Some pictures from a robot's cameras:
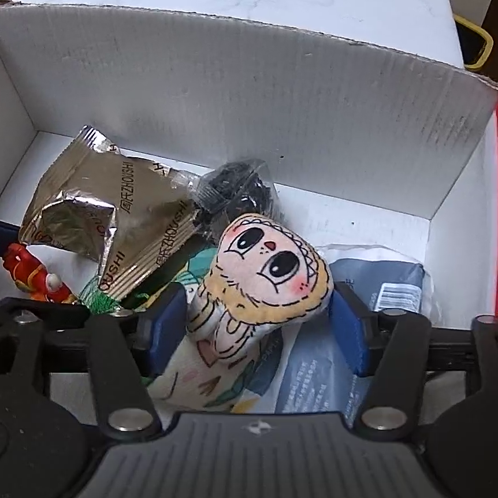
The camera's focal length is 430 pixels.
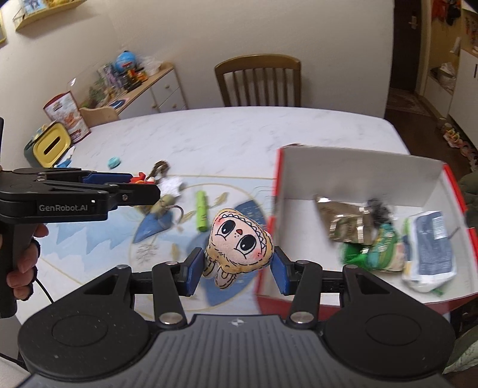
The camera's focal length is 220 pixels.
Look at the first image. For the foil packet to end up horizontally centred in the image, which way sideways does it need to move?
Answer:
Right.
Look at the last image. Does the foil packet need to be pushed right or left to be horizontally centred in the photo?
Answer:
Left.
